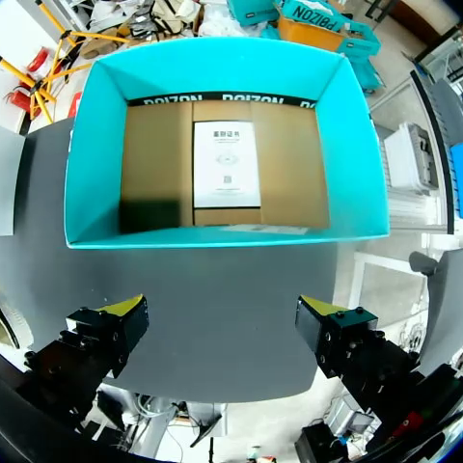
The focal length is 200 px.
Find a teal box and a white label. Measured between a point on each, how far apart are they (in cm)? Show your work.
Teal box: pixel (258, 67), depth ~ 24.9 cm
White label: pixel (226, 174), depth ~ 34.6 cm
Difference in the image plane ~ 17.4 cm
Depth difference = 34.6 - 24.9 = 9.7 cm
Distance = sqrt(difference in the image plane**2 + depth difference**2) = sqrt(17.4**2 + 9.7**2) = 19.9 cm
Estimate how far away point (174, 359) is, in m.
0.351
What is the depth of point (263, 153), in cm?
34.5
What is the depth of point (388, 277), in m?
0.839
